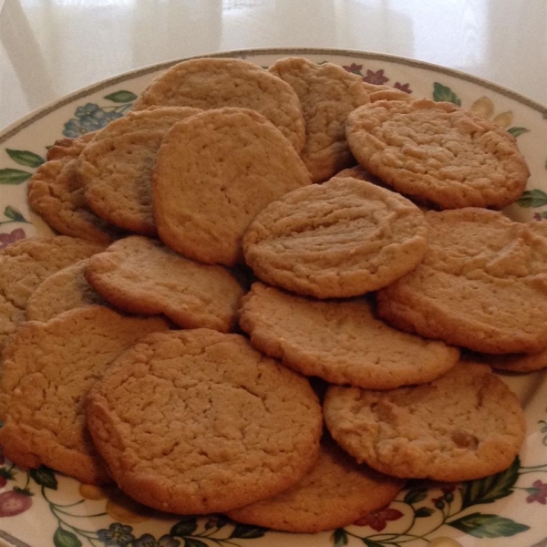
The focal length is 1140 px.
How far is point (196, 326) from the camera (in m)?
0.381
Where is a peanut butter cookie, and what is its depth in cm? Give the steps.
Pixel: (202, 422)
Edges: (86, 411), (319, 435)
Apparent size = √((319 − 86)² + (435 − 411)²) = 234 px
True size ≈ 7.3 cm
Distance = focal length × true size / apparent size = 1140 × 7.3 / 234 = 35.6 cm
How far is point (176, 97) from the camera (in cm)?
45.6
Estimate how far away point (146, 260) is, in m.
0.398
